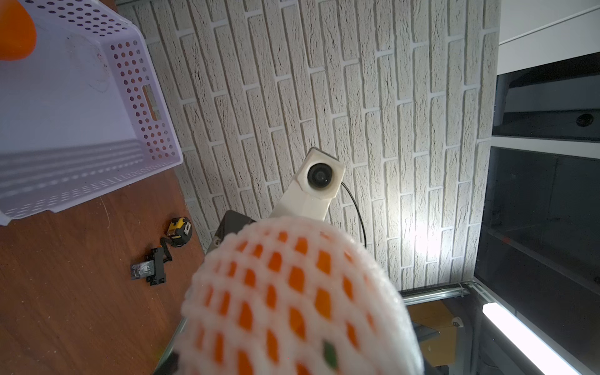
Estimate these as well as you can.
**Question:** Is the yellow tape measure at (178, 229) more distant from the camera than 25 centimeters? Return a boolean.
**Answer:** true

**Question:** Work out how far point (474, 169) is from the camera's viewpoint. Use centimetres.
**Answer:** approximately 64.9 centimeters

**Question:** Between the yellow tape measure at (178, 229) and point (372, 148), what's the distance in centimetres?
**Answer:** approximately 56.8 centimeters

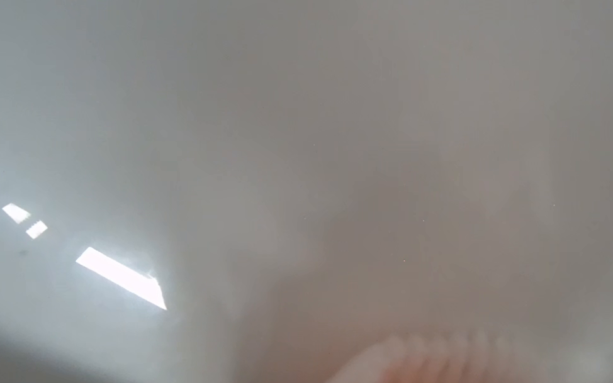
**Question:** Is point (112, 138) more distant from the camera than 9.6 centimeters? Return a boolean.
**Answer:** false

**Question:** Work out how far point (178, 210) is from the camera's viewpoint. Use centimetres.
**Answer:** approximately 7.7 centimeters

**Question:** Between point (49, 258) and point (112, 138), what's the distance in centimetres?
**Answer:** approximately 2.4 centimeters

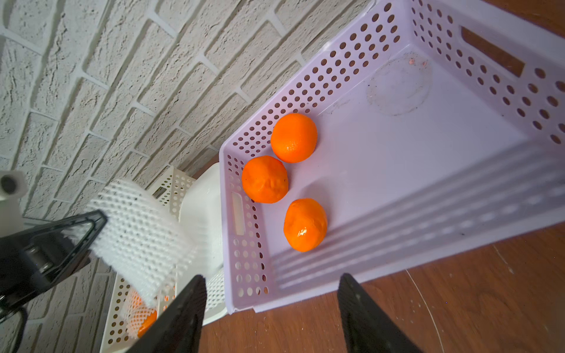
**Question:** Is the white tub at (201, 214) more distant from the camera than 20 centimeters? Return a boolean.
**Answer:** true

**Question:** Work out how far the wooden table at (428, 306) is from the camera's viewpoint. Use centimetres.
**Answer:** approximately 18.1 centimeters

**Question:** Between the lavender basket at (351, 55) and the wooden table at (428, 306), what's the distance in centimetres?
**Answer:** approximately 28.3 centimeters

